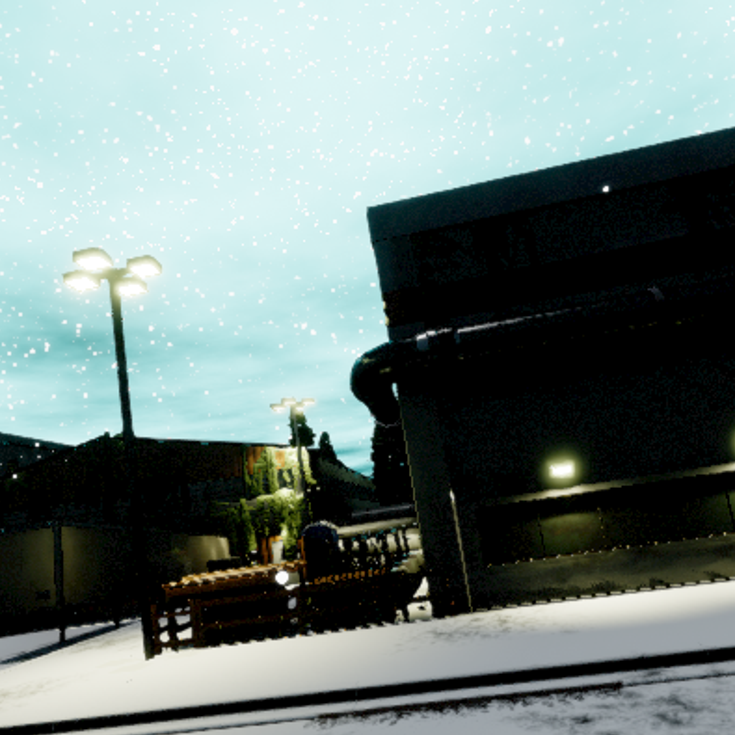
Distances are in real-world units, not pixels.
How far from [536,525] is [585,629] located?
4.74 metres

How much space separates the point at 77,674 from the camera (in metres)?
12.6

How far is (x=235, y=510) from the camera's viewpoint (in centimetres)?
3300

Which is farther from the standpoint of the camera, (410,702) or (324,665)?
(324,665)

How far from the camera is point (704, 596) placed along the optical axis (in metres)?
11.6

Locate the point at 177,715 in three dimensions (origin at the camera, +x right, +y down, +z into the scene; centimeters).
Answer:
(-297, 543, 858)

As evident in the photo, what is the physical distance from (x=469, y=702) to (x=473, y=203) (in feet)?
41.6

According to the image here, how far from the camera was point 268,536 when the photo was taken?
3261cm

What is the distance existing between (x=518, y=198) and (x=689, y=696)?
12.8 meters

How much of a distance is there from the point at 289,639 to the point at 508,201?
12.5 meters

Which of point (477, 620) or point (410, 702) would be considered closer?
point (410, 702)

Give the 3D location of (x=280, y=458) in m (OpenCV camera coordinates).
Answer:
(-5.06, 5.35, 33.63)

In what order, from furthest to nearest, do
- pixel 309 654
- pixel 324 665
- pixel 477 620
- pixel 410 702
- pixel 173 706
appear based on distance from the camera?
pixel 477 620 > pixel 309 654 > pixel 324 665 > pixel 173 706 > pixel 410 702

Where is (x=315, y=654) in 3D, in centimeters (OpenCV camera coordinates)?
(-105, 573, 1119)

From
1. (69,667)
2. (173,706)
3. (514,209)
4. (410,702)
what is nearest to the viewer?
(410,702)

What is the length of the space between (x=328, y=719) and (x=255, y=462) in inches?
1046

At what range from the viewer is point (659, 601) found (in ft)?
38.2

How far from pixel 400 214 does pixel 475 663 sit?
11846 millimetres

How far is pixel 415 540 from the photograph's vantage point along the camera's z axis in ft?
95.5

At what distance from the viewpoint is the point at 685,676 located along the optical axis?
7.55 metres

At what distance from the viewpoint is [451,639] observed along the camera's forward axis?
10.8 m

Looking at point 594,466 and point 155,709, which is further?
point 594,466

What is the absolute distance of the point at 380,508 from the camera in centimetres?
4302
